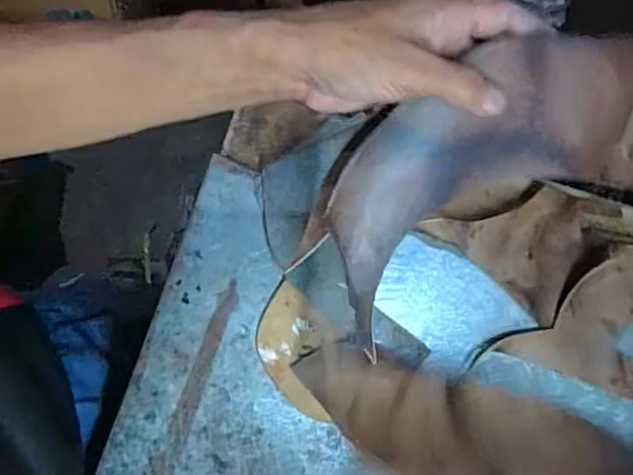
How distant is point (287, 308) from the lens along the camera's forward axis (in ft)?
1.66

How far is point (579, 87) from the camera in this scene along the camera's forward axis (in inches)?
11.86

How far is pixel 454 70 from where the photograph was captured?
0.969 feet

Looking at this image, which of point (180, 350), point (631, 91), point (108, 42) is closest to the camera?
point (631, 91)

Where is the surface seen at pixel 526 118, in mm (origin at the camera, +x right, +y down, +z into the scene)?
(115, -65, 314)

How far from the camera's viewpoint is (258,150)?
0.53 m

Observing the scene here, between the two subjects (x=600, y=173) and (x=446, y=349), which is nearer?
(x=600, y=173)

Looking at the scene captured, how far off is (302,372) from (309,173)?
0.17 meters

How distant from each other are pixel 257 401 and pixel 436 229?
21.7cm

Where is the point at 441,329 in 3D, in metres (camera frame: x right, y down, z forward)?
(0.112, 0.082, 0.514)

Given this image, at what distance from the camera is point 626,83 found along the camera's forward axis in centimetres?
29.0

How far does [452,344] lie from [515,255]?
0.10 metres

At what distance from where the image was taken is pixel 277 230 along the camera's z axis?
51.5 cm

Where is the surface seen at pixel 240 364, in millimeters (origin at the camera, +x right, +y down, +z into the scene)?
(-65, 109, 501)

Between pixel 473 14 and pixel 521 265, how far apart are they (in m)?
0.28

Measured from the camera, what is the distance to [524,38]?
31.2 centimetres

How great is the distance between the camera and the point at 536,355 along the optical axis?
50.9cm

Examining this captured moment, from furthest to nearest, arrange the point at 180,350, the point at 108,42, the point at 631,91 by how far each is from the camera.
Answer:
the point at 180,350 → the point at 108,42 → the point at 631,91

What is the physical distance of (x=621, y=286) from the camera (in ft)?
1.69

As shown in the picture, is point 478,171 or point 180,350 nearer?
point 478,171

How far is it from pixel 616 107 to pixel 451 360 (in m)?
0.28

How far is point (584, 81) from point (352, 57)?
0.404 feet
